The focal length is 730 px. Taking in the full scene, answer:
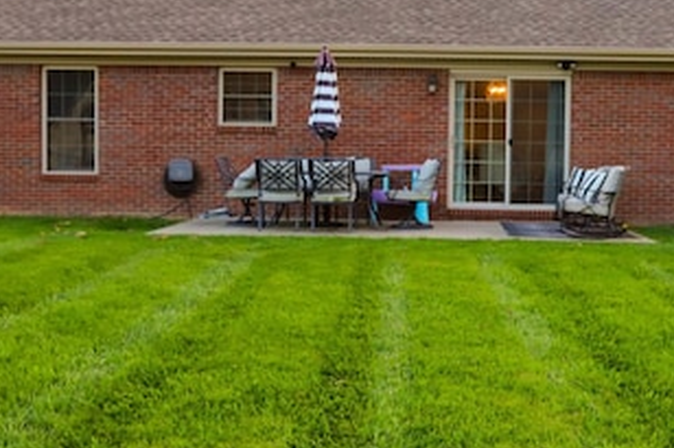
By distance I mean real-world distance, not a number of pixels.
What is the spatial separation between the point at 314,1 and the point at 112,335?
913 cm

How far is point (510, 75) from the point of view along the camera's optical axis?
11.1m

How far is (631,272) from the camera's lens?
6.43 meters

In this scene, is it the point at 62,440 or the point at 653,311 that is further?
the point at 653,311

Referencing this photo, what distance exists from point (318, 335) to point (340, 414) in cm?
125

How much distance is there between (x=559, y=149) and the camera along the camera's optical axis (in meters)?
11.6

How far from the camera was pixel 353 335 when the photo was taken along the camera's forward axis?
4.41 metres

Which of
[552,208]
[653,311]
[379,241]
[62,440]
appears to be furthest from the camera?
[552,208]

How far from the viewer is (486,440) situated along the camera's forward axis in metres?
2.84

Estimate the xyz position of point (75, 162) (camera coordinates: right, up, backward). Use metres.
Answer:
(-4.09, 0.97, -11.97)

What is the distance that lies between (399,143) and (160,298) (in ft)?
21.2

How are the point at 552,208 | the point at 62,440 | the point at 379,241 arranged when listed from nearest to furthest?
the point at 62,440 < the point at 379,241 < the point at 552,208

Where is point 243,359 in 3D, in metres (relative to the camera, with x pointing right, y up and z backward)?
(-0.48, -0.72, -3.93)

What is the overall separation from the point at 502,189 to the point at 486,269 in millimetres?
5437

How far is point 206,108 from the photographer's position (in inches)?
453

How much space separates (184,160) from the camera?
11488mm

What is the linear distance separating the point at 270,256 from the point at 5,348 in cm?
338

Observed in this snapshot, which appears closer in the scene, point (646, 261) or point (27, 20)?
point (646, 261)

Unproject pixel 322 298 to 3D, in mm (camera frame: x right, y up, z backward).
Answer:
(-91, -550, -5412)

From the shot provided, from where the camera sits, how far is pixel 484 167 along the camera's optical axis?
11.7 m

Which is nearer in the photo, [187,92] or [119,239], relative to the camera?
[119,239]

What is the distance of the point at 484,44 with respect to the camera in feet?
35.1

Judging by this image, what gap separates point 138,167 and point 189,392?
874 centimetres
